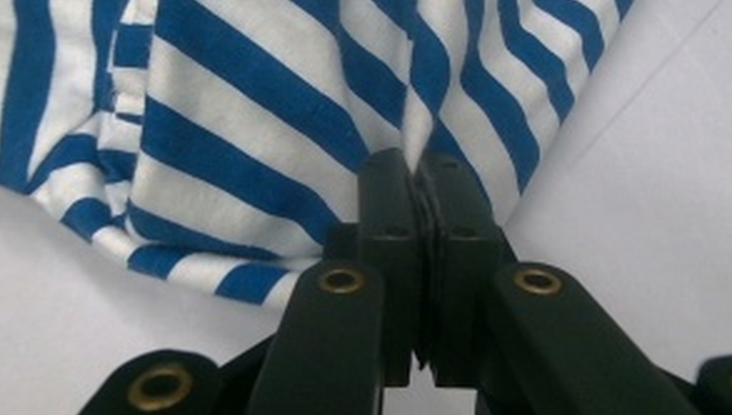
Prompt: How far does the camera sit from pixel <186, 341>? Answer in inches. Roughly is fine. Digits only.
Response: 5

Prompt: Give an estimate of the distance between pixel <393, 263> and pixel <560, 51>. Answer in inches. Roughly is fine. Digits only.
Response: 3

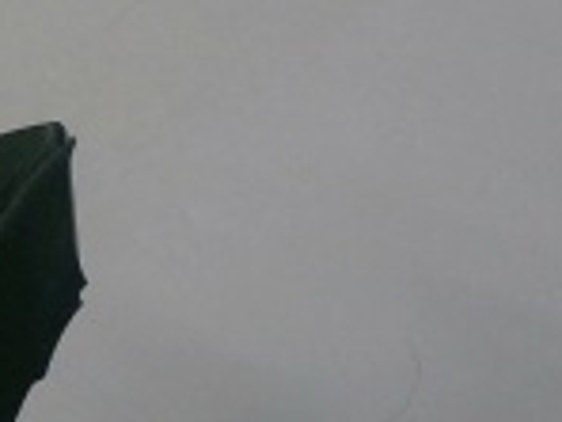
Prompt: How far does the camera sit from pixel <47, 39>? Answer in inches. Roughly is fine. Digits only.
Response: 11

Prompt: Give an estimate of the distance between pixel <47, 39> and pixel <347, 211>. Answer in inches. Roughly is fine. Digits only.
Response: 5

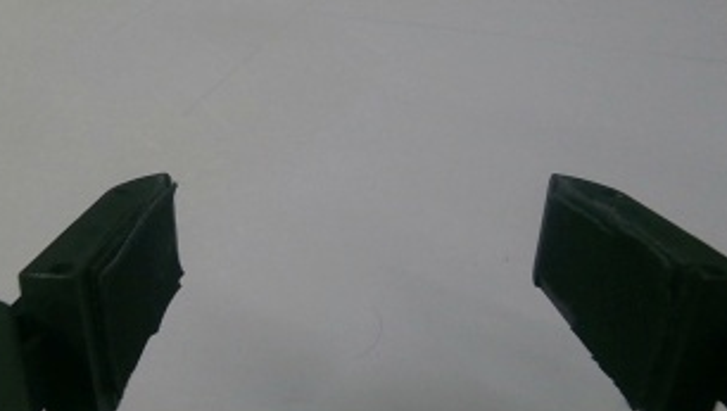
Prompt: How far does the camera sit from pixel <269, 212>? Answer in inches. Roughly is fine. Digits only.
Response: 8

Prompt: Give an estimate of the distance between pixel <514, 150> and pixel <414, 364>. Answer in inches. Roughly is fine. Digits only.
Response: 5

